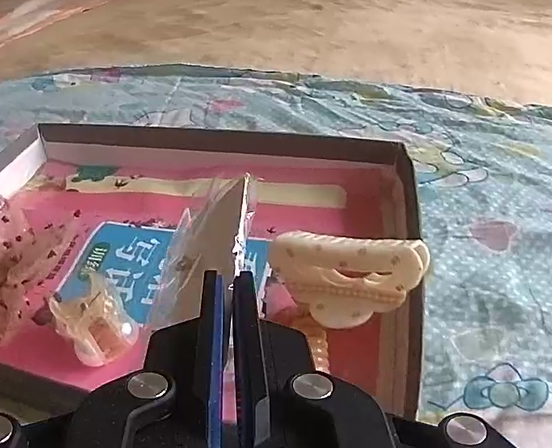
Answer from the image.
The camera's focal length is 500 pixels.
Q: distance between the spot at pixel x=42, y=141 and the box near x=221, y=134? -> About 162 mm
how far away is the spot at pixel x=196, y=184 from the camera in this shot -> About 368 mm
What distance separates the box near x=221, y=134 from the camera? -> About 365 mm
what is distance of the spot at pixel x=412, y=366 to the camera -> About 200 mm
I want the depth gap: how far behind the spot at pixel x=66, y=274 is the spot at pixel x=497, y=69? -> About 267 mm
